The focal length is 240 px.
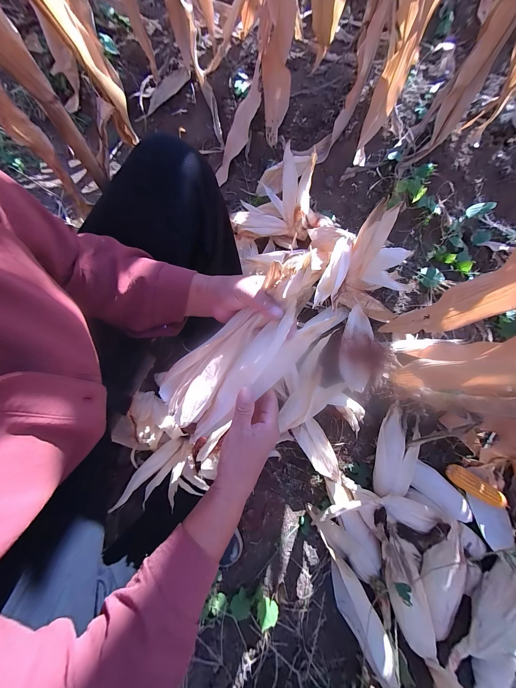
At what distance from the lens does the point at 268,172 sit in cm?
78.8

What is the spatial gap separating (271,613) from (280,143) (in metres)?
1.259

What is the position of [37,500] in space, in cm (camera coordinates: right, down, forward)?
(-18.8, 13.4, 20.4)

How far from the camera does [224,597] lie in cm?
51.9

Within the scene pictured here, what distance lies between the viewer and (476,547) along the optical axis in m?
0.555

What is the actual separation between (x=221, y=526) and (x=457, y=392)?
0.473m

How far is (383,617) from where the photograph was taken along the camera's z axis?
0.499 m

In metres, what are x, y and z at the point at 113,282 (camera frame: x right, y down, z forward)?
(-0.181, -0.077, 0.299)

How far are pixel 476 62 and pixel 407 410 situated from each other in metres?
0.919

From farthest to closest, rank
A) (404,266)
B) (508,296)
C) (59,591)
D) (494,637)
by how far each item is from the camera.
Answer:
(404,266)
(494,637)
(508,296)
(59,591)

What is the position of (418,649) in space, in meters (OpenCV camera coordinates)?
(0.323, 0.613, 0.478)

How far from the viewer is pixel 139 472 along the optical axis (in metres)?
0.484

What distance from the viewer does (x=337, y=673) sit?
47.7 cm

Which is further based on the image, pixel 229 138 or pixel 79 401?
pixel 229 138

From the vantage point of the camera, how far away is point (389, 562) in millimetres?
502

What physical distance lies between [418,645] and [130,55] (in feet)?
6.141

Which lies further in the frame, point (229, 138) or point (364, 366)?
point (229, 138)

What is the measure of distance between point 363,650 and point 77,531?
611 mm

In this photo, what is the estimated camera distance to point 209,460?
60.2 cm

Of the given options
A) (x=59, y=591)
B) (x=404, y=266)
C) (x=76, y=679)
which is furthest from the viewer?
(x=404, y=266)

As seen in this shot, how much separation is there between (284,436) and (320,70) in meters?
1.256

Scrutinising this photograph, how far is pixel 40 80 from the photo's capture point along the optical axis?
22.7cm

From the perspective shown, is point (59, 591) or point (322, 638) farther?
point (322, 638)
